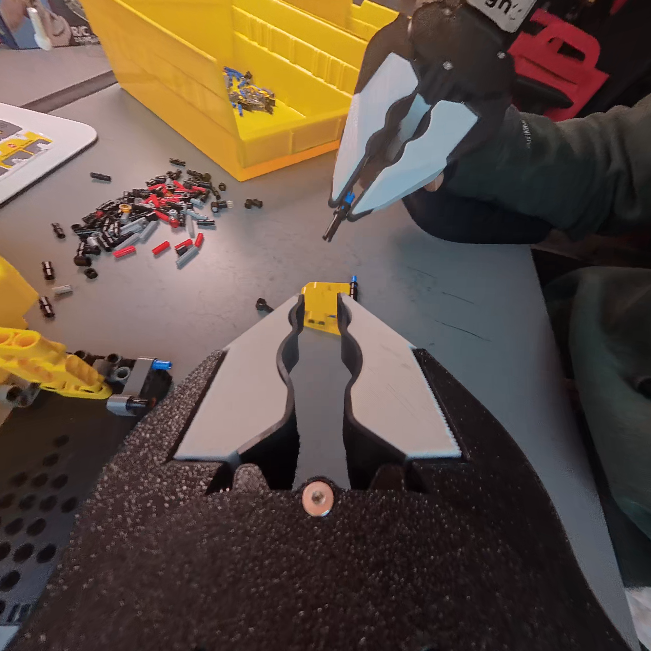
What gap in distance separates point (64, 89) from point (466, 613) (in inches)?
22.97

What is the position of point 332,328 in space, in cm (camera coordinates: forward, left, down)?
(21.3, -0.5, 0.2)

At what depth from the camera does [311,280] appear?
9.48 inches

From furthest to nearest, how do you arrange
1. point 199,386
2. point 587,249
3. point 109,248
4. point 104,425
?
point 587,249, point 109,248, point 104,425, point 199,386

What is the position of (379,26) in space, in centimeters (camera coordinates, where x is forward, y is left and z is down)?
(47.4, -9.3, -51.8)

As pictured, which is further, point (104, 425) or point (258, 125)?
point (258, 125)

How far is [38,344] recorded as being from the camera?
0.097 meters

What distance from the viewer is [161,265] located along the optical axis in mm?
224

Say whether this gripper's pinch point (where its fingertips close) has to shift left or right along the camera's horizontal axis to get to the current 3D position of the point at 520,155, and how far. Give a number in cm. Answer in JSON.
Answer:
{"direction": "right", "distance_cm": 19.6}

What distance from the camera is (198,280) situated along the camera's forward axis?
8.71 inches

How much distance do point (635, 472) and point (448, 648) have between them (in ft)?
0.652

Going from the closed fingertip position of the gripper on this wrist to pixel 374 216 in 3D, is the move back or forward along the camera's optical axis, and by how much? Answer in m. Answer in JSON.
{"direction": "forward", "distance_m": 0.156}

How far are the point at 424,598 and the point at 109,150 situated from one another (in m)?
0.423

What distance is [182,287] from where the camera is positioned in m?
0.216

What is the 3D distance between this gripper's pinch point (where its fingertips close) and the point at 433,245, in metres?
0.198

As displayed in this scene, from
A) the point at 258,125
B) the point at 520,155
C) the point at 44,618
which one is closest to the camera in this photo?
the point at 44,618

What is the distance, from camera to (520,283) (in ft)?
0.930

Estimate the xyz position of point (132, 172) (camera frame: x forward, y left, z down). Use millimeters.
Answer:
(282, 199, -158)

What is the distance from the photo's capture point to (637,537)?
0.544ft

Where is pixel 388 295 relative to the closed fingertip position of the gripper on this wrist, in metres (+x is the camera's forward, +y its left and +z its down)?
(0.093, -0.056, -0.012)

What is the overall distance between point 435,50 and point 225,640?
0.837 feet

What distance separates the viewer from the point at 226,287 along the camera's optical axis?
22.3 cm

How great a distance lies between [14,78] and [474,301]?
61.2cm

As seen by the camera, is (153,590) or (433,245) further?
(433,245)

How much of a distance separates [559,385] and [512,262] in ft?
0.472

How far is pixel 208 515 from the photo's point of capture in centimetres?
4.9

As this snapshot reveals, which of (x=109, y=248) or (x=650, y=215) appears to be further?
(x=650, y=215)
